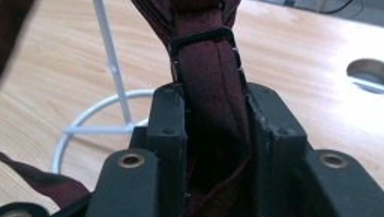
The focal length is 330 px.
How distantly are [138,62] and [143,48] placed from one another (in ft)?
0.074

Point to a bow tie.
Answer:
(200, 12)

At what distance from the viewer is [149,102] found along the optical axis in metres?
0.302

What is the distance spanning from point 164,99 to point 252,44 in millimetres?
276

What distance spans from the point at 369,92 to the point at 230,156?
0.259 meters

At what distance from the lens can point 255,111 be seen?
8.7cm

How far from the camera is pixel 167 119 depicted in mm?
81

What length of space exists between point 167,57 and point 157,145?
27.6 cm

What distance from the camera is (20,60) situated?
0.353m

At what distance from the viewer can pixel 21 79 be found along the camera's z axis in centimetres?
33.2

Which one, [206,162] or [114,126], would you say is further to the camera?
[114,126]

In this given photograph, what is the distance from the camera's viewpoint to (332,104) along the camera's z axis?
0.955 ft

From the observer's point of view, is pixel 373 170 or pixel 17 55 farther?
pixel 17 55

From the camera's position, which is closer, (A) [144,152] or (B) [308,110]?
(A) [144,152]

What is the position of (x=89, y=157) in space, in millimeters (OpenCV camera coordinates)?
(-84, 40, 266)

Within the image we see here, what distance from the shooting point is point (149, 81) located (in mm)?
319

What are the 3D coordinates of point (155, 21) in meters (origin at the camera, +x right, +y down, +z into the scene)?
(-0.012, -0.029, 0.109)

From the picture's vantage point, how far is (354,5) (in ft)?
5.054
